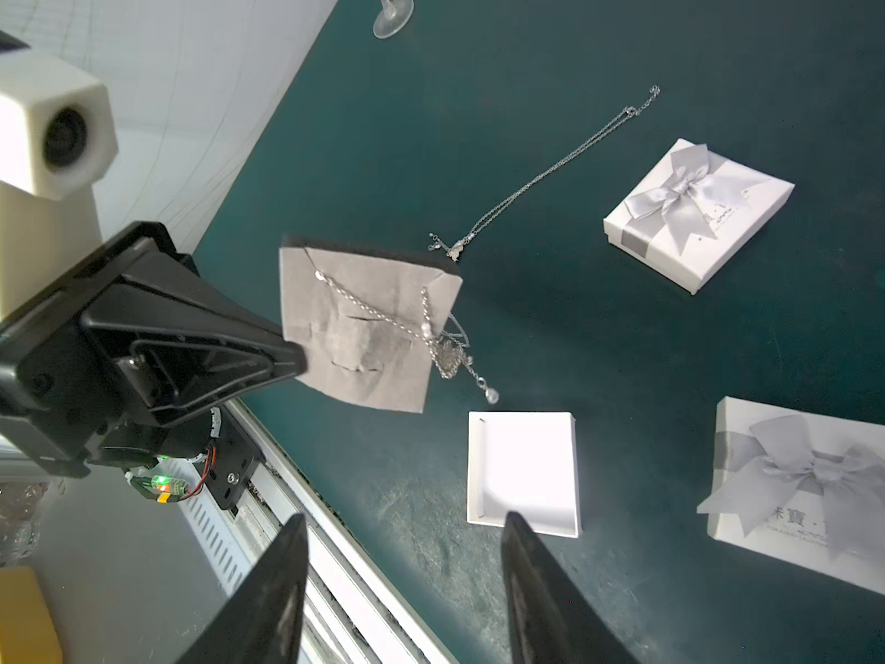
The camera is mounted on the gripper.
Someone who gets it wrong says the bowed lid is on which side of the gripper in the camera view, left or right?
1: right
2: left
2: left
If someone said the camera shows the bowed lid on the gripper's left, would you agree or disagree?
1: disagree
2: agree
1: disagree
